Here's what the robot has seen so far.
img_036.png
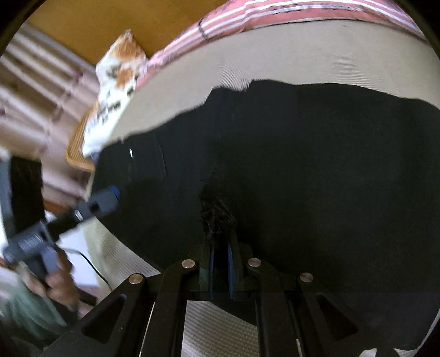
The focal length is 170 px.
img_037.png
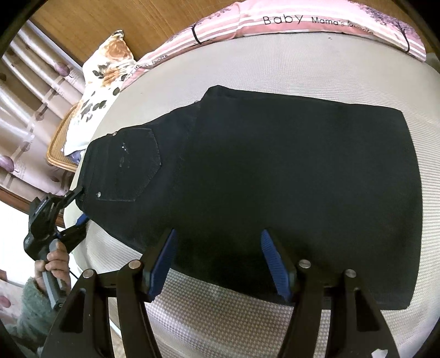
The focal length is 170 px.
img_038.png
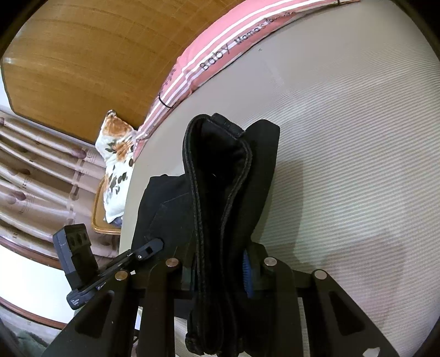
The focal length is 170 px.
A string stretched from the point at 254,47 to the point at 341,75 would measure 9.9 in.
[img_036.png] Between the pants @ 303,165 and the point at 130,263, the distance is 9.9 in.
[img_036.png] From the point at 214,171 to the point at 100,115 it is 31.7 in.
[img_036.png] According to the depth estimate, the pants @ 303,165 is 4.8 in from the camera.
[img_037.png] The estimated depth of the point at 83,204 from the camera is 9.4 in.
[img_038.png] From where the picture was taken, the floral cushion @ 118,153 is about 34.0 in away.
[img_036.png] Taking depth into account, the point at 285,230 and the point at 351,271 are 2.4 in apart.
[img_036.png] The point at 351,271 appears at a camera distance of 3.0 in.
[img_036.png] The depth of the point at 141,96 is 19.4 in.
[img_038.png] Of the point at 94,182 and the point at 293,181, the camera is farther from the point at 94,182.
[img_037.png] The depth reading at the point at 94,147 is 10.8 in.
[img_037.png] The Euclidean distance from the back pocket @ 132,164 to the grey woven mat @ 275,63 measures 11.1 in.
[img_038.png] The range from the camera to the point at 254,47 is 11.4 in.
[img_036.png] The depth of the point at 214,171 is 6.4 in.
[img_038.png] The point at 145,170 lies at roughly 22.3 in from the camera.
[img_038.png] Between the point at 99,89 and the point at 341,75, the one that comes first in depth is the point at 341,75.
